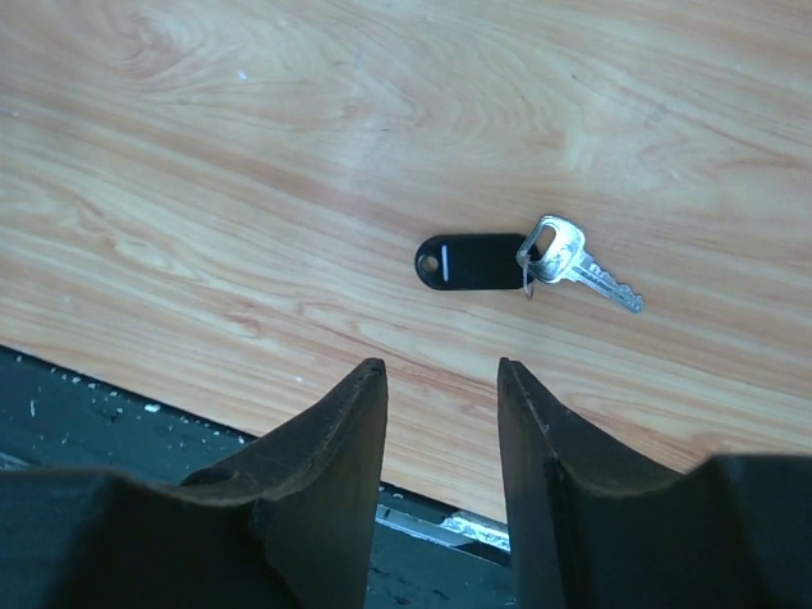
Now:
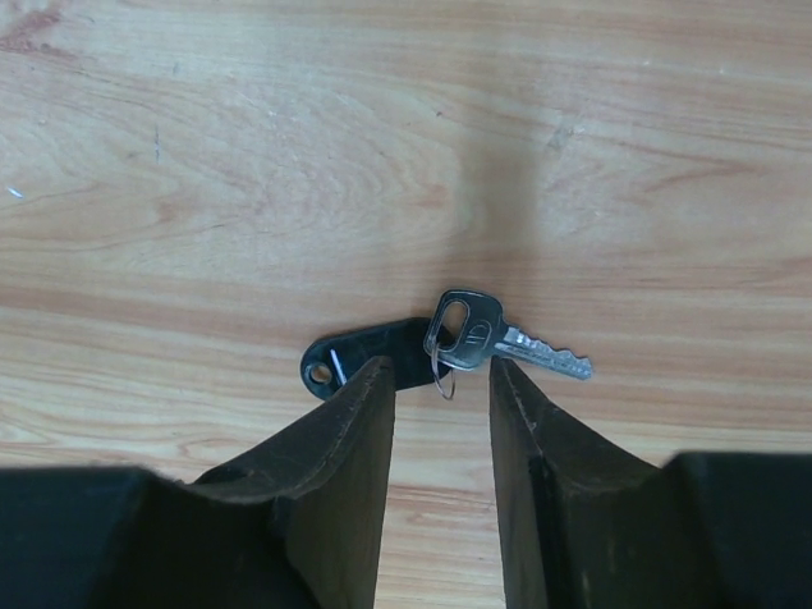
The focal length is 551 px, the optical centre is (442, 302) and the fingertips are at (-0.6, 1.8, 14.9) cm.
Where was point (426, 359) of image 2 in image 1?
[518, 267]
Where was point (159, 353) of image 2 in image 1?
[307, 223]
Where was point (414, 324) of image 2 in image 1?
[513, 238]
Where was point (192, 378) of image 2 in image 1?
[326, 248]
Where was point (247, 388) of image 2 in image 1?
[367, 266]
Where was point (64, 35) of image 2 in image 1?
out of view
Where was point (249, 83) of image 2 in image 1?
[440, 26]
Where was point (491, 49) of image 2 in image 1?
[625, 36]
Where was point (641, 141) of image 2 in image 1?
[721, 127]
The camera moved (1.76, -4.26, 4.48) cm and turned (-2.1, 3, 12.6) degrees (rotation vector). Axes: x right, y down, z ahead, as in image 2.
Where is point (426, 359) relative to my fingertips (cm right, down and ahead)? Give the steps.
Same point in image 1: (518, 267)
Lens distortion: small
Without the rotation = (518, 267) rotated by (2.1, -3, -12.6) degrees = (478, 234)
Shift in y = 234 - 359 = -125 px
Pixels from centre = 234 - 302 = -68 px
Depth = (focal length * move down - pixels from centre * move ahead) / shift = (551 * (-4.26) - (-68) * 4.48) / (-125) = (-2347.26 - (-304.64)) / (-125) = -2042.62 / (-125) = 16.3 cm
Right of the camera = (x - centre x) * depth / focal length = (426 - 442) * 16.3 / 551 = -0.5 cm
Down from the camera = (y - centre y) * depth / focal length = (359 - 302) * 16.3 / 551 = 1.7 cm
From the fingertips = (right, down, depth) - fingertips = (-0.5, 1.7, 16.3) - (-0.6, 1.8, 14.9) = (0.1, -0.1, 1.4) cm
Between the fingers? maybe
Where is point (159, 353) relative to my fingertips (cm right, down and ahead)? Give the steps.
Same point in image 1: (307, 223)
Lens distortion: small
Without the rotation = (307, 223) rotated by (2.1, -3, -12.6) degrees = (259, 236)
Shift in y = 236 - 353 = -117 px
Pixels from centre = 236 - 302 = -66 px
Depth = (focal length * move down - pixels from centre * move ahead) / shift = (551 * (-4.26) - (-66) * 4.48) / (-117) = (-2347.26 - (-295.68)) / (-117) = -2051.58 / (-117) = 17.5 cm
Right of the camera = (x - centre x) * depth / focal length = (159 - 442) * 17.5 / 551 = -9.0 cm
Down from the camera = (y - centre y) * depth / focal length = (353 - 302) * 17.5 / 551 = 1.6 cm
From the fingertips = (right, down, depth) - fingertips = (-9.0, 1.6, 17.5) - (-0.6, 1.8, 14.9) = (-8.4, -0.2, 2.6) cm
Between the fingers? no
